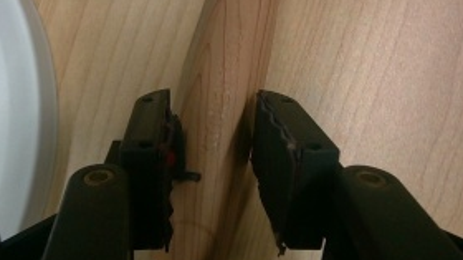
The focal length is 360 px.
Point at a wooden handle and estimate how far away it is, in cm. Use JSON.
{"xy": [227, 58], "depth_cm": 9.2}
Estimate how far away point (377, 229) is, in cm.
5.6
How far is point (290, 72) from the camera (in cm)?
12.4
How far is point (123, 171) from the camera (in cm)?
7.2
